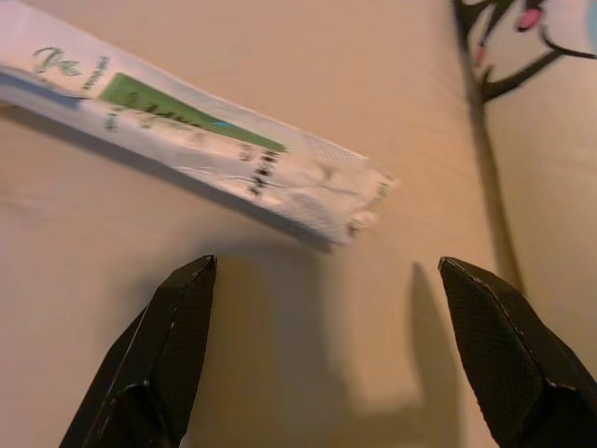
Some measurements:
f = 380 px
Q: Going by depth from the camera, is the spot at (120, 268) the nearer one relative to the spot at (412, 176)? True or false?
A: true
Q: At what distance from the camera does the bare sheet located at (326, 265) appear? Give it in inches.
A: Roughly 4.8 inches from the viewpoint.
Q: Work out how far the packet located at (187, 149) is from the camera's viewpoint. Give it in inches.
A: It's about 4.3 inches away.
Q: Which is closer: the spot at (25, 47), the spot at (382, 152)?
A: The spot at (25, 47) is closest.
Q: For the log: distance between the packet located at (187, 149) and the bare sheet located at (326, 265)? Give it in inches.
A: Estimated: 2.2 inches.
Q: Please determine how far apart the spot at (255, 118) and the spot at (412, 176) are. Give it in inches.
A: Approximately 2.5 inches.
